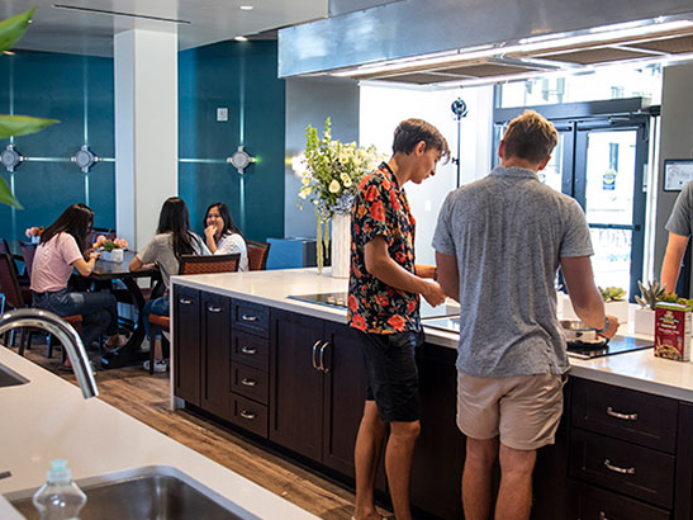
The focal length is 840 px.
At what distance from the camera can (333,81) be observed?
9281 mm

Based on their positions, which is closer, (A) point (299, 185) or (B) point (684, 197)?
(B) point (684, 197)

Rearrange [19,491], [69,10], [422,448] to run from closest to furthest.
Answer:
[19,491], [422,448], [69,10]

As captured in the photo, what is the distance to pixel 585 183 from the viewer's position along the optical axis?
28.8 ft

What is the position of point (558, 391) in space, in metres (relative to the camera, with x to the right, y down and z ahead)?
(0.67, 0.42, 2.67)

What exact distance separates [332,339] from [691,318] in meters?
1.59

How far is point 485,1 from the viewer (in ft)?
9.47

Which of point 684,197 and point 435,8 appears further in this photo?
point 684,197

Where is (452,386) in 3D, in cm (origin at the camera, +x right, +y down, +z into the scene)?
(41, 49, 323)

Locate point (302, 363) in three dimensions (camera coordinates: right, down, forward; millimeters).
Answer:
(-213, 494, 3996)

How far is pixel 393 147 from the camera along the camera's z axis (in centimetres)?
328

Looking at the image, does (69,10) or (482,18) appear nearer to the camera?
(482,18)

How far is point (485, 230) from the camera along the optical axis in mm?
2674

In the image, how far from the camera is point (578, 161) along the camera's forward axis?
8.83 meters

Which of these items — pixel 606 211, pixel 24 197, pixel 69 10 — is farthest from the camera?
pixel 24 197

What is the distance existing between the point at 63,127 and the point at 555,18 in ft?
29.7

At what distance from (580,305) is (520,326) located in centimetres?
24

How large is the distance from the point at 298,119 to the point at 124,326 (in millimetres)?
3099

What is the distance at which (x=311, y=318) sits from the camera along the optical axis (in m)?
3.91

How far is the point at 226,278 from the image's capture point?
501 cm

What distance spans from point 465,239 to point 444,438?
3.09ft

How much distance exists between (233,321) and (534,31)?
2.37 meters

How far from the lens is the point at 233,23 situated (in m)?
7.49
